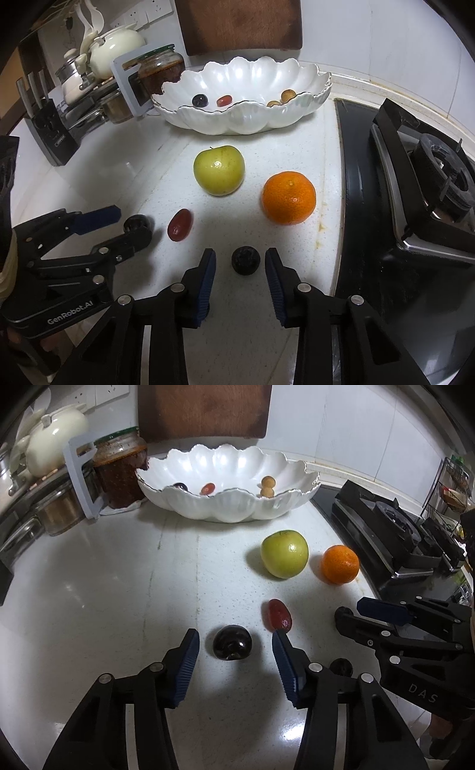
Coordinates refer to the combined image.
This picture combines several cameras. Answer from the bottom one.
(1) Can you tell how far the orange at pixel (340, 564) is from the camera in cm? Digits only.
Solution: 16.4
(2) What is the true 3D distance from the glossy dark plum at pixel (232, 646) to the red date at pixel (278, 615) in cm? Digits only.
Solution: 4.7
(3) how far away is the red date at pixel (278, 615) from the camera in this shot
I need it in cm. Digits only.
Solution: 14.4
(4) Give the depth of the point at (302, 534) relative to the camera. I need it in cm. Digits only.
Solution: 23.3
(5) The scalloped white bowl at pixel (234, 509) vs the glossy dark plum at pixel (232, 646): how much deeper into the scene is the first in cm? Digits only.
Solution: 5.6
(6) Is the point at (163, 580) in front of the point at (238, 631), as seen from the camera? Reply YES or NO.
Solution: NO.
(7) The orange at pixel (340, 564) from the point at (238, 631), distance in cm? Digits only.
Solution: 12.5
